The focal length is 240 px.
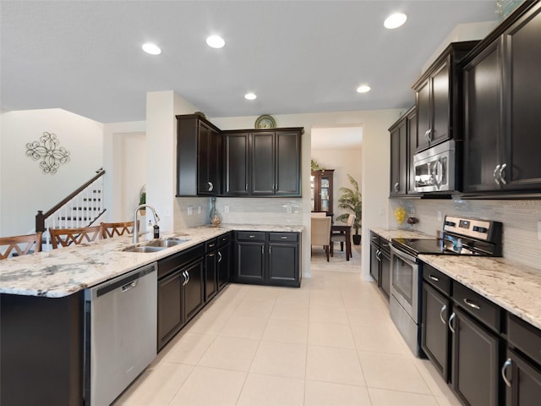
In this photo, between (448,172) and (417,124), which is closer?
(448,172)

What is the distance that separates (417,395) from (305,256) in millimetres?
2602

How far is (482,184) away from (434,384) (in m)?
1.48

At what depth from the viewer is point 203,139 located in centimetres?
352

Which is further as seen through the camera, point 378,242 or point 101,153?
point 101,153

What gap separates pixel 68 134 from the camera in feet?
19.6

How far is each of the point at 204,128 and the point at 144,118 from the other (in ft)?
6.28

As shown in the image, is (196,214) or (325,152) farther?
(325,152)

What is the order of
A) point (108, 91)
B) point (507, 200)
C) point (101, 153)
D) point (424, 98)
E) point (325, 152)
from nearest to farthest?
point (507, 200) → point (424, 98) → point (108, 91) → point (101, 153) → point (325, 152)

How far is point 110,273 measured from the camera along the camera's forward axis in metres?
1.49

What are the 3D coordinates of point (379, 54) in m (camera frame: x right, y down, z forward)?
(1.10, -1.49, 2.47)

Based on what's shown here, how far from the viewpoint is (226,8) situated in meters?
1.86

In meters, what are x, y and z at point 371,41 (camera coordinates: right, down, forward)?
(0.93, -1.49, 2.25)

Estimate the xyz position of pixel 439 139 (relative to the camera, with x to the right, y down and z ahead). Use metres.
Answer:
(1.44, -0.53, 2.08)

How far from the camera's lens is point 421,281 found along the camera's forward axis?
2.06 meters

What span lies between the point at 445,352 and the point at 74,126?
26.2ft

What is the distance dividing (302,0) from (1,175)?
6.44 metres

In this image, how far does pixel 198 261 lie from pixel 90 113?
3624 millimetres

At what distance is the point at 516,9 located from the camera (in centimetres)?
135

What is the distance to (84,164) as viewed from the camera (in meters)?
6.12

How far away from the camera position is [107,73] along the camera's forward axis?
9.39 feet

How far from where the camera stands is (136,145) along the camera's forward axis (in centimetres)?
571

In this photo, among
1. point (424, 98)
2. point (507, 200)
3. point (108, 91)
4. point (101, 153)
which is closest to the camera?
point (507, 200)
